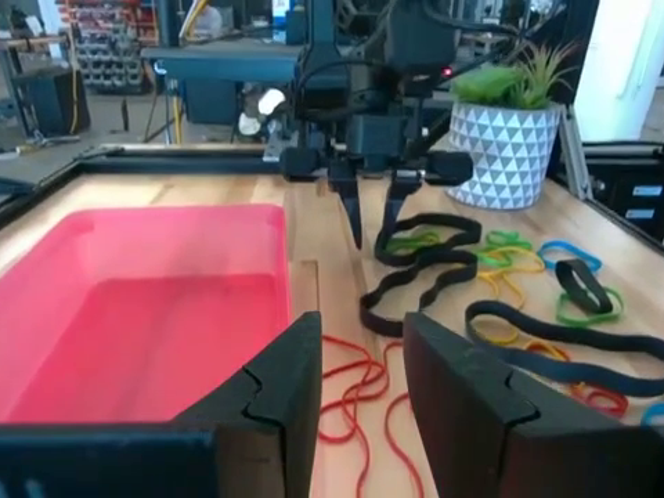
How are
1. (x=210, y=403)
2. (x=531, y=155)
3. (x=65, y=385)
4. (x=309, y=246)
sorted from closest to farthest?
1. (x=210, y=403)
2. (x=65, y=385)
3. (x=309, y=246)
4. (x=531, y=155)

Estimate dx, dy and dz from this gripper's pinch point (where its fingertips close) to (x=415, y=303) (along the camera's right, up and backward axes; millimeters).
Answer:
(63, -26, -274)

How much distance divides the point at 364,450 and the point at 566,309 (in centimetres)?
23.1

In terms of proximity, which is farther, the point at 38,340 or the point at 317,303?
the point at 317,303

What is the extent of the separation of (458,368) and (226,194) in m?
0.562

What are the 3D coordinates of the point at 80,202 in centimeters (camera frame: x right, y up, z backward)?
(-32.4, 6.0, -56.8)

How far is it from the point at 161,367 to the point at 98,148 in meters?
0.568

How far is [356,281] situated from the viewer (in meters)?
0.413

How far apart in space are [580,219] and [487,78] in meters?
0.209

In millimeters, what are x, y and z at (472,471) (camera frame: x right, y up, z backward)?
(22, -34, -69)

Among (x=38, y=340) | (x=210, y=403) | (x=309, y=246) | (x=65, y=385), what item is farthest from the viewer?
(x=309, y=246)

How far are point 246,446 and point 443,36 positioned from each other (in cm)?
37.2

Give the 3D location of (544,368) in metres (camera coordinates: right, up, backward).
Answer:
(0.144, -0.082, -0.306)

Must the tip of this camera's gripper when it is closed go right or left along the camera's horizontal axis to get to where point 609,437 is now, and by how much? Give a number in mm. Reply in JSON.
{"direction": "right", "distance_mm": 18}

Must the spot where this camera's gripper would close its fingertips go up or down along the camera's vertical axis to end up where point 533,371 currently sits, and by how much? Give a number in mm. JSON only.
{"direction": "down", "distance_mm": 64}

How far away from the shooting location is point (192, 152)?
2.371 ft

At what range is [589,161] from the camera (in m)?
0.723

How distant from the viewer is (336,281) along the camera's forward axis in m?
0.412

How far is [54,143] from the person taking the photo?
3.437 m

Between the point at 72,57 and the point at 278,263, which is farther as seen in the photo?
the point at 72,57

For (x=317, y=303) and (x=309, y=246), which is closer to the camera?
(x=317, y=303)

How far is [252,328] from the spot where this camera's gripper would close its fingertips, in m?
0.251

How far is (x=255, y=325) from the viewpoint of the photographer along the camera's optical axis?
351 millimetres

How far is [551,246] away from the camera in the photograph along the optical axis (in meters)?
0.483

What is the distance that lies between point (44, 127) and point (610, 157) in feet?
12.857

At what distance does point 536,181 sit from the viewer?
575 mm

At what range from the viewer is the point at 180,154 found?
716 mm
